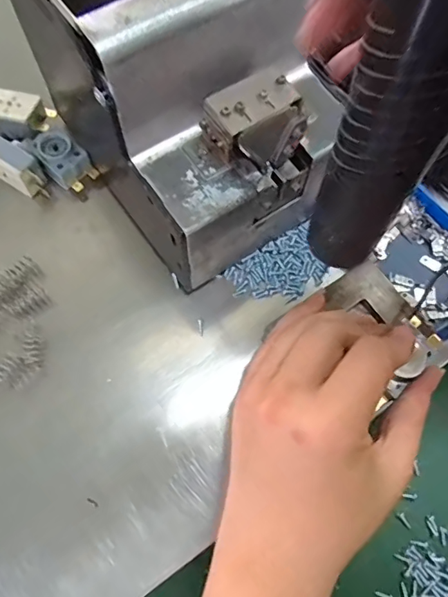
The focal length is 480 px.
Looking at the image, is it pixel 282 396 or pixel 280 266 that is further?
pixel 280 266

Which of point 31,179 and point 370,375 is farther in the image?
point 31,179

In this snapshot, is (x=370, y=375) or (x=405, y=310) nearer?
(x=370, y=375)

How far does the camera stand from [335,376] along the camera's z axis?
8.22 inches

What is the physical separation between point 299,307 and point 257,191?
6.9 centimetres

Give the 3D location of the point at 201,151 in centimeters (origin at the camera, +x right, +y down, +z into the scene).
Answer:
(-1.2, -7.8, 25.3)

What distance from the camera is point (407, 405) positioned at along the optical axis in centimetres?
24.2

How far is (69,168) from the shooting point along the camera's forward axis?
0.33 m

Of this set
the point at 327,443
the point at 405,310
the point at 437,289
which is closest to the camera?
the point at 327,443

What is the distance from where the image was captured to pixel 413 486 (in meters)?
0.29

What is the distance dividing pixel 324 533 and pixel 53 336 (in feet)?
0.63

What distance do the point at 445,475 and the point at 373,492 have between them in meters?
0.11

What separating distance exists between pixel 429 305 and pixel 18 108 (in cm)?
31.1

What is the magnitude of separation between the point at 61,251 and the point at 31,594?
0.649 ft

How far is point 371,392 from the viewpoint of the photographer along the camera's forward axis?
8.20 inches

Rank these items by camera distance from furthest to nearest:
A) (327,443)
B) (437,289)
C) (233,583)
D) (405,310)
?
(437,289), (405,310), (233,583), (327,443)

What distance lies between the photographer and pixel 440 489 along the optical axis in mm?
290

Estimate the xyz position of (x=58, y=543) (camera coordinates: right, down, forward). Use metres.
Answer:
(-0.089, 0.132, 0.257)

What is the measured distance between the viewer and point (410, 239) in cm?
32.5

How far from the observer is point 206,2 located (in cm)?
20.7

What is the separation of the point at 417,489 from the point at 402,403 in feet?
0.27

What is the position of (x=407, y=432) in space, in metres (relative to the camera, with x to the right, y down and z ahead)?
(0.091, 0.067, 0.237)

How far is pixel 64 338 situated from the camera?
0.985 ft
